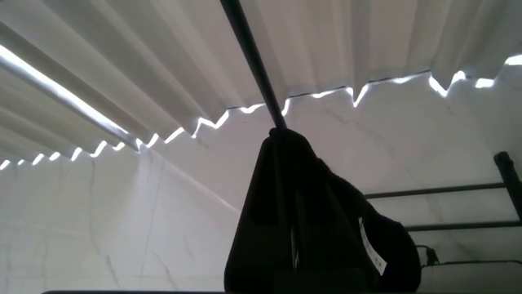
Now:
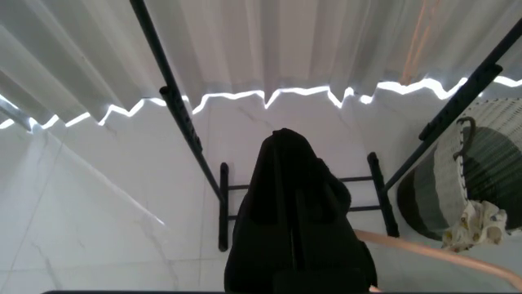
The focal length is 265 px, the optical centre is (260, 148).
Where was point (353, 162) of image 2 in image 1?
[473, 164]
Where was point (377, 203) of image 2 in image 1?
[513, 218]
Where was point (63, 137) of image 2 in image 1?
[164, 153]
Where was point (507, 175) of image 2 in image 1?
out of view
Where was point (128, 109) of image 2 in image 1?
[214, 122]
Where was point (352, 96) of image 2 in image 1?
[464, 81]
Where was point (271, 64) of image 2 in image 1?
[360, 60]
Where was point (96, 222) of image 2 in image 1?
[201, 233]
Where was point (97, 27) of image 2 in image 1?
[184, 52]
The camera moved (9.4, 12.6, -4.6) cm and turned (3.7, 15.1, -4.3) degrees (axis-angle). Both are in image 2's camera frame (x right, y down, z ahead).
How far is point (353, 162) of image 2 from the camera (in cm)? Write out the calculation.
In image 1: (473, 164)
Lens distortion: small
Without the rotation = (473, 164) rotated by (-3.7, -15.1, 4.3) degrees = (375, 189)
Shift in y = 189 - 162 = 27 px
Pixels from centre = 189 - 148 = 41 px
Depth = (focal length * move down - pixels from centre * move ahead) / shift = (265 * 12.6 - 41 * (-4.6)) / 27 = (3339 - (-188.6)) / 27 = 3527.6 / 27 = 130.7 cm
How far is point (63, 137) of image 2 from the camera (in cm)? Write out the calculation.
In image 1: (164, 153)
Lens distortion: small
Without the rotation = (164, 153) rotated by (-3.7, -15.1, 4.3) degrees = (73, 161)
Shift in y = 161 - 137 = 24 px
Pixels from centre = 161 - 148 = 13 px
Depth = (focal length * move down - pixels from centre * move ahead) / shift = (265 * 12.6 - 13 * (-4.6)) / 24 = (3339 - (-59.8)) / 24 = 3398.8 / 24 = 141.6 cm
